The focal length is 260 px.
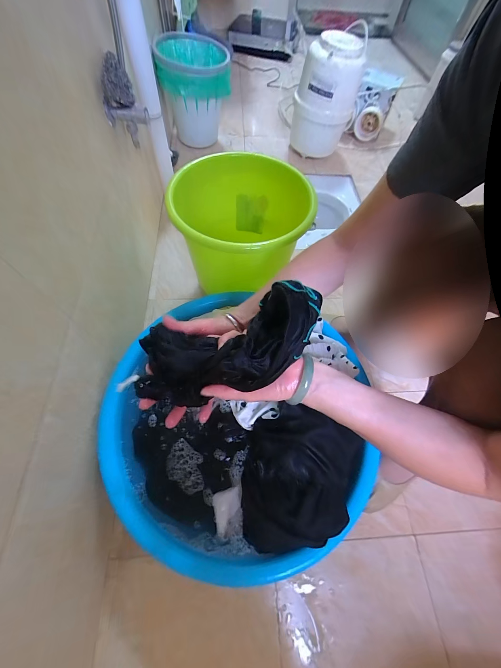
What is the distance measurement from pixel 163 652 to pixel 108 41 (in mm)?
1210

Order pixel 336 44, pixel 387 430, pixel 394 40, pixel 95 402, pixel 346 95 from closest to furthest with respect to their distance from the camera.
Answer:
pixel 387 430
pixel 95 402
pixel 336 44
pixel 346 95
pixel 394 40

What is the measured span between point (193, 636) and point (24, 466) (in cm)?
43.7

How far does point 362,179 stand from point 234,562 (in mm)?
1311

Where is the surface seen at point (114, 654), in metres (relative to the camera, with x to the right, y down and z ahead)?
(-0.229, 0.541, 0.437)

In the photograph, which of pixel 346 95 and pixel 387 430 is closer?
pixel 387 430

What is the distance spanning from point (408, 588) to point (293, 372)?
0.546 m

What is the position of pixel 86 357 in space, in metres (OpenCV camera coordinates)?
(-0.272, 0.039, 0.429)

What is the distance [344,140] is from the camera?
3.975 feet

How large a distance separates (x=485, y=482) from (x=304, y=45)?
7.934 feet

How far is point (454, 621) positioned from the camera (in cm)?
48.2

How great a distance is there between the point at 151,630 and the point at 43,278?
61.9 centimetres

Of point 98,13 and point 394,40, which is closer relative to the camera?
point 98,13

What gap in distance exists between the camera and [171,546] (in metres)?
0.386

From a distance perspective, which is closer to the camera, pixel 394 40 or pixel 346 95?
pixel 346 95

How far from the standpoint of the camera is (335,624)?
47.8 centimetres

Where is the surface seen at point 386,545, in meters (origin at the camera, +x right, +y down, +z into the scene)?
(0.278, 0.432, 0.528)

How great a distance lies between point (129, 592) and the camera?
0.478m

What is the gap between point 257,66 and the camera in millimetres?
1477

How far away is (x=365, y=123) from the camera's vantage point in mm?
1144

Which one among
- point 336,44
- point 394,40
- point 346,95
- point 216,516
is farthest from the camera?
point 394,40

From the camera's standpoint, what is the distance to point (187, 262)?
2.808ft

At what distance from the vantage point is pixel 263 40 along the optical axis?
152.6 centimetres
